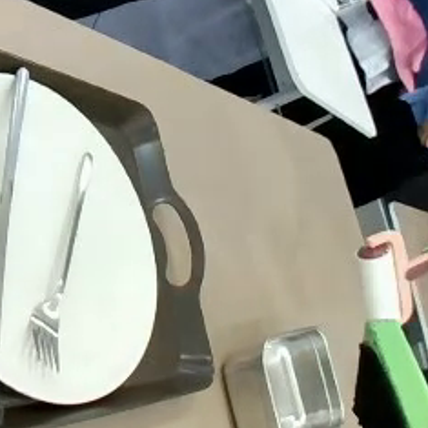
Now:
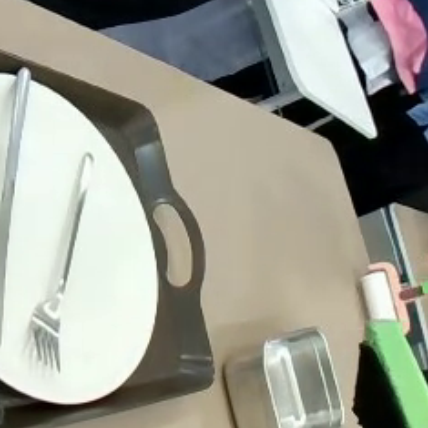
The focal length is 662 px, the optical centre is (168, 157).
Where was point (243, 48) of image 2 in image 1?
[242, 47]
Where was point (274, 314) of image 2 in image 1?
[273, 313]
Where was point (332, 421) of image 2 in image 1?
[332, 421]
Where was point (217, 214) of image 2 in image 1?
[217, 213]
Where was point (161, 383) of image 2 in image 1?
[160, 383]
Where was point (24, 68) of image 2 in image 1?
[23, 68]
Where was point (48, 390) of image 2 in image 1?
[47, 391]
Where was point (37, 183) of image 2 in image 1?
[36, 182]
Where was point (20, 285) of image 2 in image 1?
[19, 285]
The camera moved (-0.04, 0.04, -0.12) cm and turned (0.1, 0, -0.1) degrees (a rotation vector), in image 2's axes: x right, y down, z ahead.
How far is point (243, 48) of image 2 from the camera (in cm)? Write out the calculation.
In image 1: (242, 47)
Lens distortion: small
Without the rotation = (242, 47) rotated by (-0.1, 0, 0.1) degrees = (242, 48)
Disparity in x = 242 - 243 = -1 px, too small to triangulate
Estimated depth ≈ 352.8 cm
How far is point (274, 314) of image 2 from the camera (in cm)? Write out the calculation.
In image 1: (273, 313)
Lens distortion: small
Without the rotation = (273, 313) rotated by (-0.1, 0, 0.1) degrees = (273, 314)
Disparity in x = 273 - 274 = -1 px, too small to triangulate
Estimated depth ≈ 80.0 cm
